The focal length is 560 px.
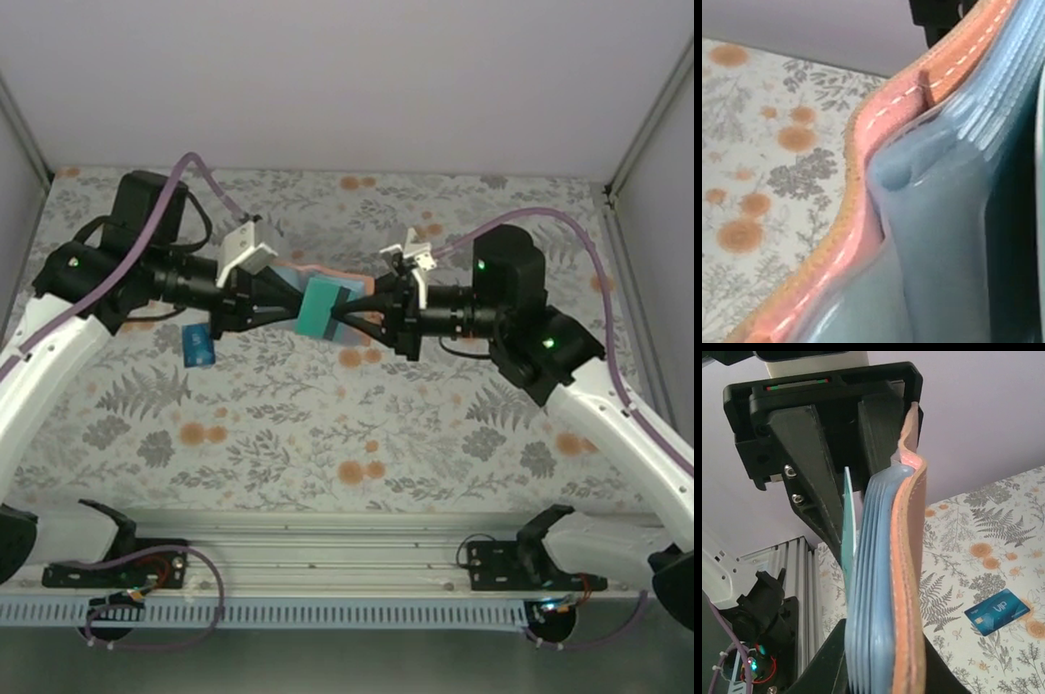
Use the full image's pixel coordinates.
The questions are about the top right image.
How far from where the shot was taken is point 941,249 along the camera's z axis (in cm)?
8.1

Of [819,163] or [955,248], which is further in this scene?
[819,163]

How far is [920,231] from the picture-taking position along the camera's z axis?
0.078m

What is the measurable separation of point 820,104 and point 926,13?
0.538 metres

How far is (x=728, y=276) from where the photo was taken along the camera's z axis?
1.674 ft

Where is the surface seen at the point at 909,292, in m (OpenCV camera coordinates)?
(0.006, 0.018, 0.084)

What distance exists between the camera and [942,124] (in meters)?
0.076

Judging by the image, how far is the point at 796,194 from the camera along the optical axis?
587 millimetres

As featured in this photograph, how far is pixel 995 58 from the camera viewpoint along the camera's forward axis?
0.084m

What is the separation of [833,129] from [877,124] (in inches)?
23.26

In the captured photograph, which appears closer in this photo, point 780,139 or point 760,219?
point 760,219

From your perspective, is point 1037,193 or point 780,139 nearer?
point 1037,193

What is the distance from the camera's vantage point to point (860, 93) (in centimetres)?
71.6

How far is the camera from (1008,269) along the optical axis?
0.302 feet

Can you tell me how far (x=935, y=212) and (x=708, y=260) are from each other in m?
0.476

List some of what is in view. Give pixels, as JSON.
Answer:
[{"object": "salmon cover", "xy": [794, 330]}]

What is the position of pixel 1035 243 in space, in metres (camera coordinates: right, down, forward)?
(0.030, 0.013, 0.099)
